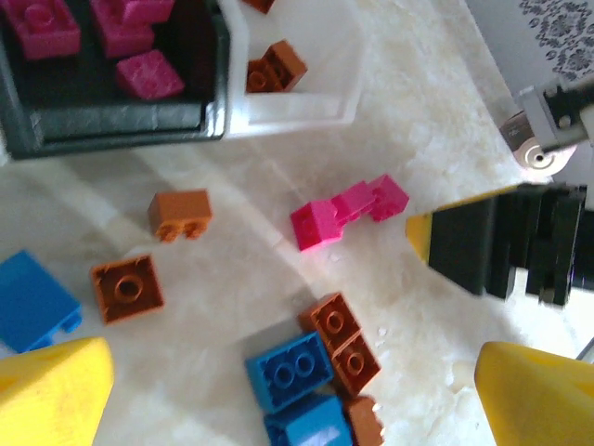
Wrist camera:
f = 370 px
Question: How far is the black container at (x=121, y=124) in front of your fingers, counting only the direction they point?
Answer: Approximately 14.2 centimetres

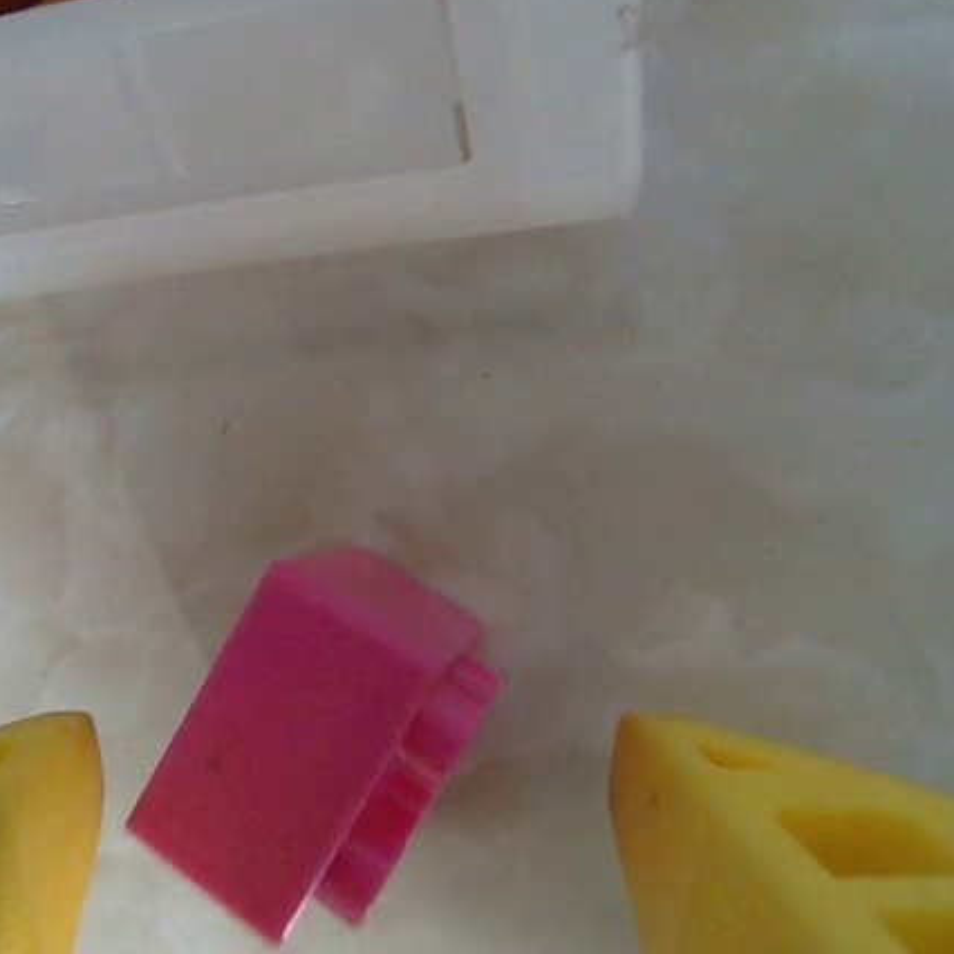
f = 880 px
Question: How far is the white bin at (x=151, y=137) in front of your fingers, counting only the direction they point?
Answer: Approximately 2.0 centimetres

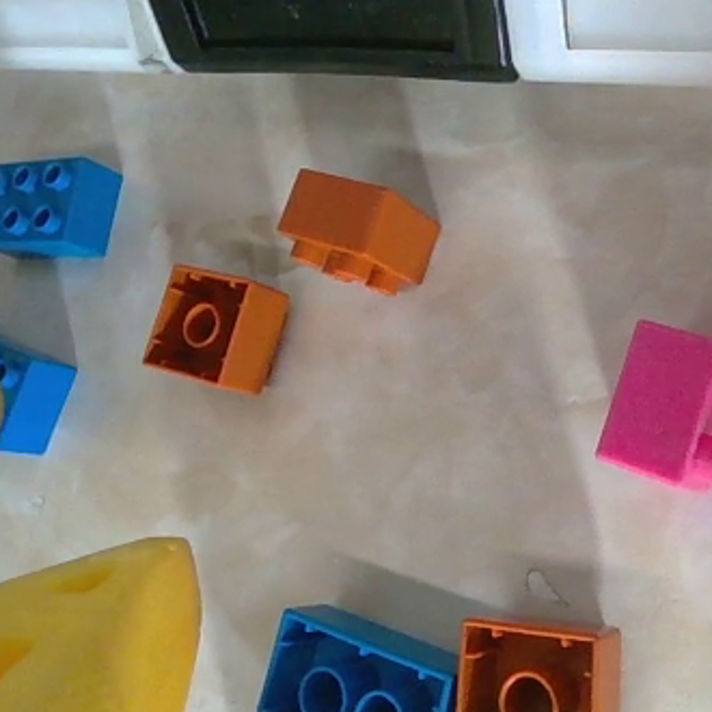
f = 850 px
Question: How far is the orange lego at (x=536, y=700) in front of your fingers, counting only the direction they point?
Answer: Approximately 5.5 centimetres

